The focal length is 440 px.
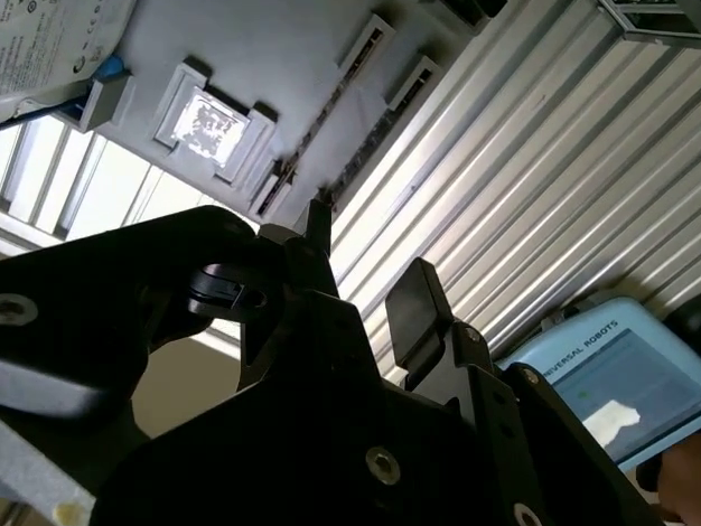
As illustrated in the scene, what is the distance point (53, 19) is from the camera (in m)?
0.182

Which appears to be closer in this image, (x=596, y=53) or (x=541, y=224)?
(x=596, y=53)

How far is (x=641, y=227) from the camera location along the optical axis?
350 millimetres

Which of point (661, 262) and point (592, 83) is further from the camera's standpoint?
point (661, 262)

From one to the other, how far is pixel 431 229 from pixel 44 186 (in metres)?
0.283

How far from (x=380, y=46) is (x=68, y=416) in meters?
0.242

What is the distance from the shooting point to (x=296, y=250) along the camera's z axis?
11.5 centimetres

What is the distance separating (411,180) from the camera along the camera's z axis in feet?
1.053

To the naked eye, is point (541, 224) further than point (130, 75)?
Yes

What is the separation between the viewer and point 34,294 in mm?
68

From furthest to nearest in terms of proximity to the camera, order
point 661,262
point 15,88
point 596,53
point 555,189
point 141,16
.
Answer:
point 661,262 > point 555,189 > point 596,53 > point 141,16 > point 15,88

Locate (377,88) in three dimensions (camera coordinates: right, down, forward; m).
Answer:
(0.017, -0.110, 0.280)

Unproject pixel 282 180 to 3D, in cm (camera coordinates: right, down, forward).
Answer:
(-4.4, -5.4, 28.9)

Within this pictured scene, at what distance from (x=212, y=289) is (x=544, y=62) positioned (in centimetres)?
27.6

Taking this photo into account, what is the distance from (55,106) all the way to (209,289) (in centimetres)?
19.9

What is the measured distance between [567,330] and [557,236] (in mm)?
77

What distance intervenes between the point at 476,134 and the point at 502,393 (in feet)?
0.813

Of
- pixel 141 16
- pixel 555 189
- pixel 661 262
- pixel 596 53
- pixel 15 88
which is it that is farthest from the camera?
pixel 661 262

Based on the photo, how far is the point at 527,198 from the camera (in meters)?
0.332

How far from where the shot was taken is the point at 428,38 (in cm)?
26.7

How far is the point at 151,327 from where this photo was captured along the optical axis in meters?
0.085

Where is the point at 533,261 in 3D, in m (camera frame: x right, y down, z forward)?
(0.149, -0.001, 0.361)

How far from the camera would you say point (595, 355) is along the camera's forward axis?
0.372 meters
